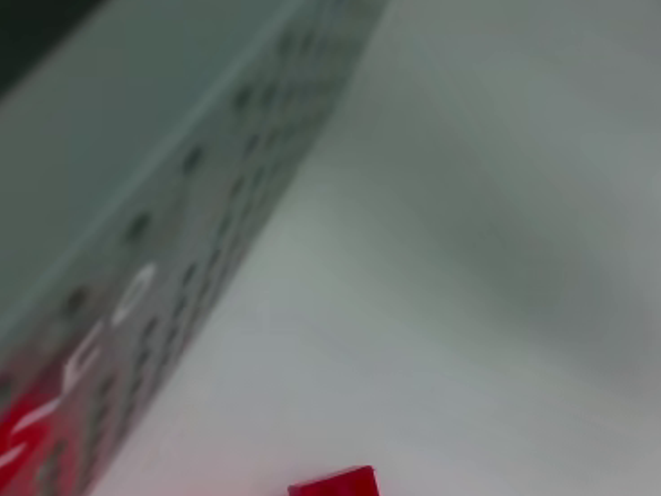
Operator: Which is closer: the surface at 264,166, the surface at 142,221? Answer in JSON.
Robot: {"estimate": "surface at 142,221"}
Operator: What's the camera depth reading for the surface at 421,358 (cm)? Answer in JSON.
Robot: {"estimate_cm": 24.2}
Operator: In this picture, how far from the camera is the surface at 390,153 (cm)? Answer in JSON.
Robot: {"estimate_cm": 26.7}
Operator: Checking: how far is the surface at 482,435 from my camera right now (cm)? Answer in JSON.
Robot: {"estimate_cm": 23.7}
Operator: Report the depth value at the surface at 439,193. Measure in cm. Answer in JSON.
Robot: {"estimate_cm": 26.5}
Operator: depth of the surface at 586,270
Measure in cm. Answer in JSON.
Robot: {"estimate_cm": 26.5}
